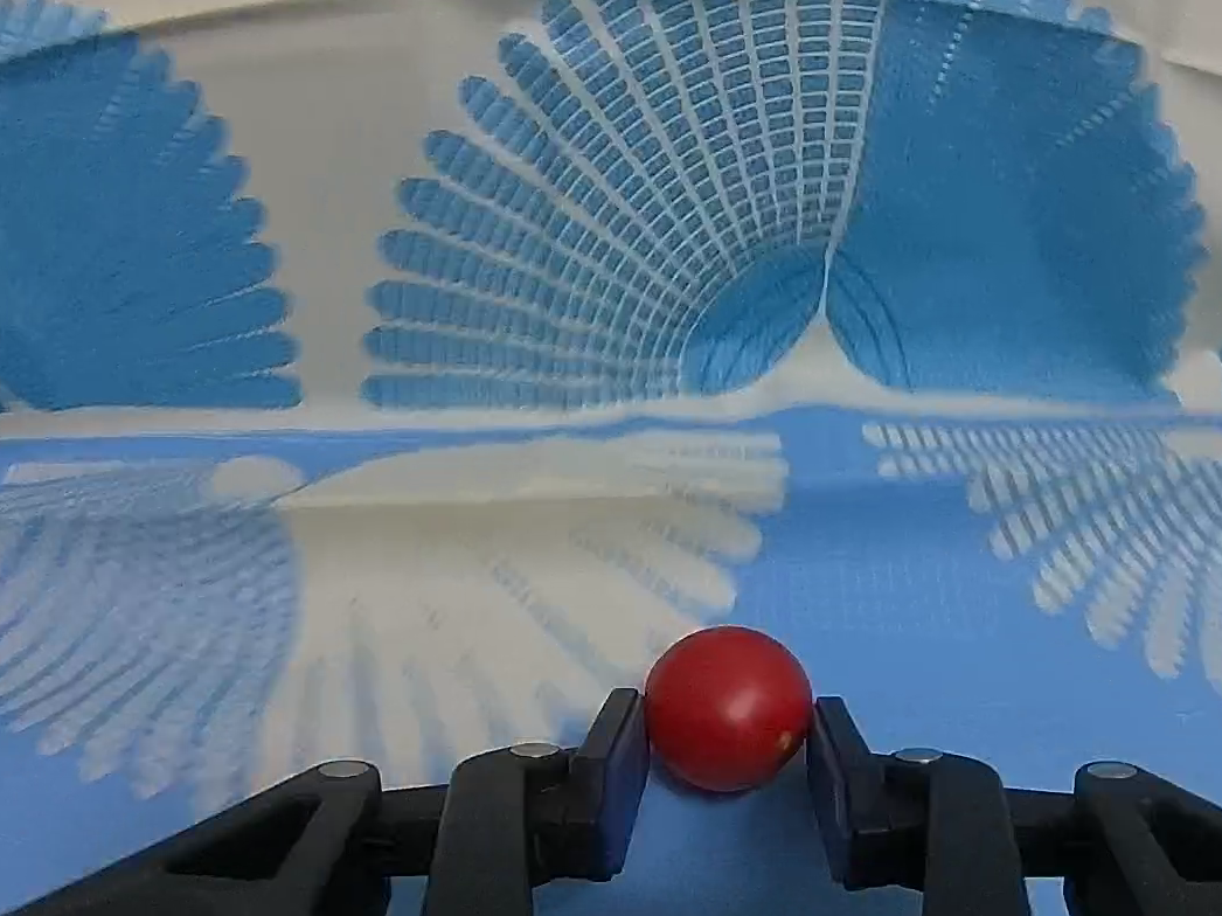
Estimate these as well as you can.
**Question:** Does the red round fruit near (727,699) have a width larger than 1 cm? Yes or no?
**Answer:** Yes.

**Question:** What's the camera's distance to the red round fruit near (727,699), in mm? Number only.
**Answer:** 127

